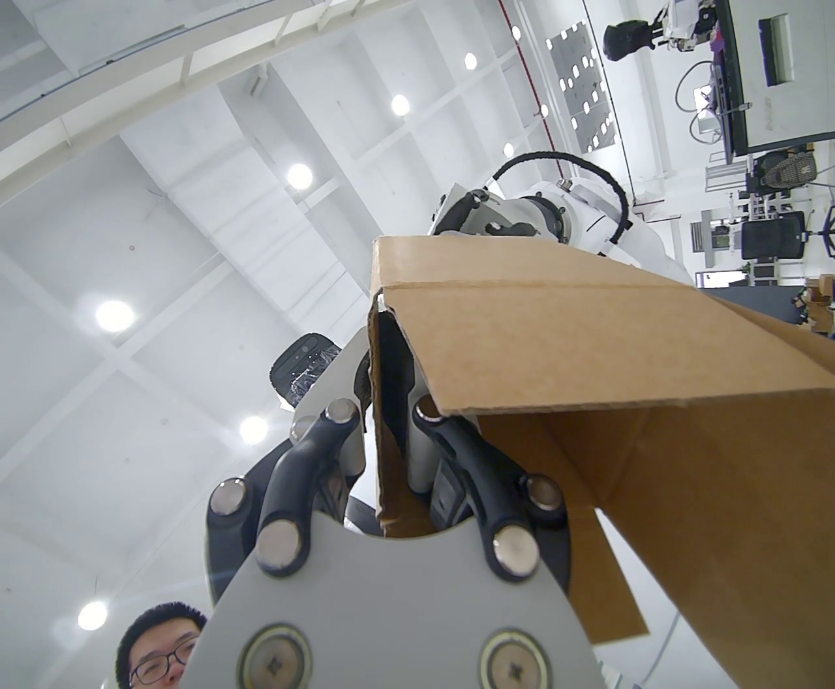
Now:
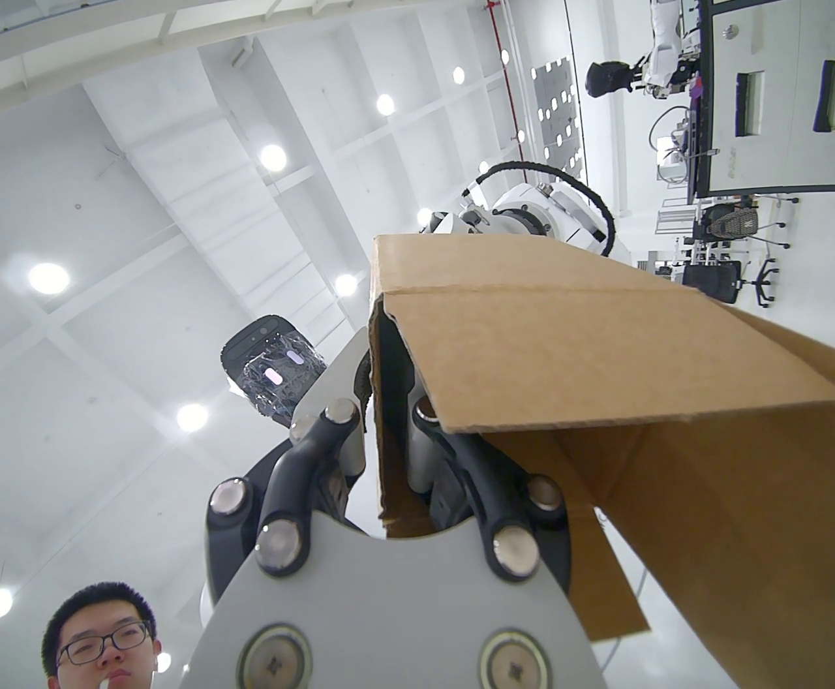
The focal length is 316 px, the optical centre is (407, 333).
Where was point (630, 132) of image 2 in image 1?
[662, 88]
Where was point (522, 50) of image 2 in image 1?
[533, 23]
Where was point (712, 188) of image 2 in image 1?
[751, 143]
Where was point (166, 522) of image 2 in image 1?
hidden
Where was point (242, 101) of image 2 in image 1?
[265, 127]
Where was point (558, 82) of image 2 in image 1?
[577, 48]
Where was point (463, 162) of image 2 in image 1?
[486, 148]
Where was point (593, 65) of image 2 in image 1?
[609, 28]
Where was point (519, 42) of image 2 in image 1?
[529, 15]
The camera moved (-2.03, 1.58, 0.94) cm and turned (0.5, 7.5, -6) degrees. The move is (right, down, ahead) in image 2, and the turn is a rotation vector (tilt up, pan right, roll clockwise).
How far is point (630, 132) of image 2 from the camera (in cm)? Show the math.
Match in image 1: (662, 88)
Lens distortion: too large to triangulate
Estimated depth ≈ 467.6 cm
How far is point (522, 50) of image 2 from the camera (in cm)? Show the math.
Match in image 1: (533, 23)
Lens distortion: too large to triangulate
Estimated depth ≈ 490.0 cm
